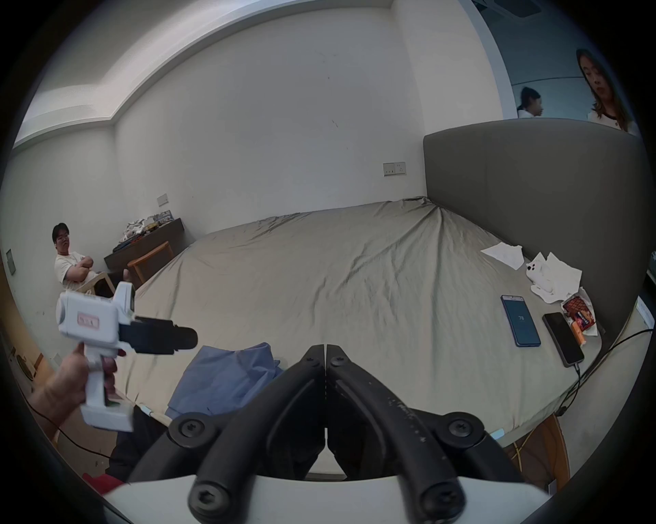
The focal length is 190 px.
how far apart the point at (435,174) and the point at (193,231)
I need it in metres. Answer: 2.148 m
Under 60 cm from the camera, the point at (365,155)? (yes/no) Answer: no
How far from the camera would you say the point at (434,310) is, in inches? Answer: 15.8 in
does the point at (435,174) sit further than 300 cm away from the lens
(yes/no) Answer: no
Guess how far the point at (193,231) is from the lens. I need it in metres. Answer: 1.607 m
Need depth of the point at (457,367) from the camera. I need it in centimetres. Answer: 26.5 cm
